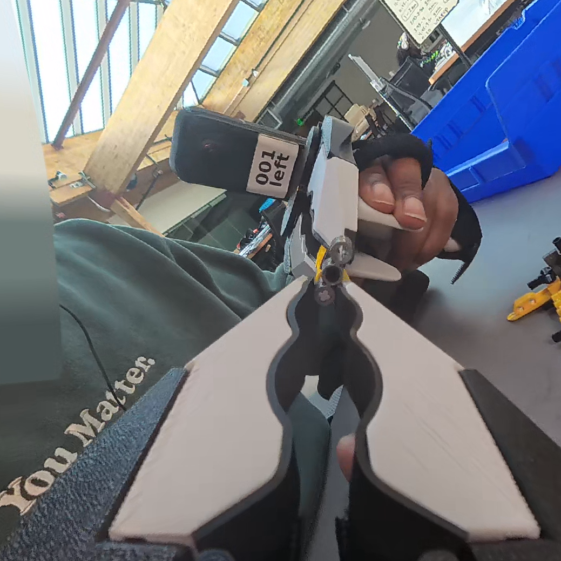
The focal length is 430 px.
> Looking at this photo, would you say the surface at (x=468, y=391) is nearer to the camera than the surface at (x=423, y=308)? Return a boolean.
True
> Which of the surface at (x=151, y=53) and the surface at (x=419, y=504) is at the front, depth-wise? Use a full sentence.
Of the two, the surface at (x=151, y=53) and the surface at (x=419, y=504), the one nearest the camera is the surface at (x=419, y=504).
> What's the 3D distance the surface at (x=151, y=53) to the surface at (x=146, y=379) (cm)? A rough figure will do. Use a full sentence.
The straight-line distance between the surface at (x=151, y=53) and the surface at (x=146, y=379) is 590 cm.
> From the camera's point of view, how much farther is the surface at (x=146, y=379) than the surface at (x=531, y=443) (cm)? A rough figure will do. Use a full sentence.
The surface at (x=146, y=379) is more remote from the camera than the surface at (x=531, y=443) by 23 cm.
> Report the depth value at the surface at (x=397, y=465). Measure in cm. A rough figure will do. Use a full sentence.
The camera is separated from the surface at (x=397, y=465) by 7 cm.
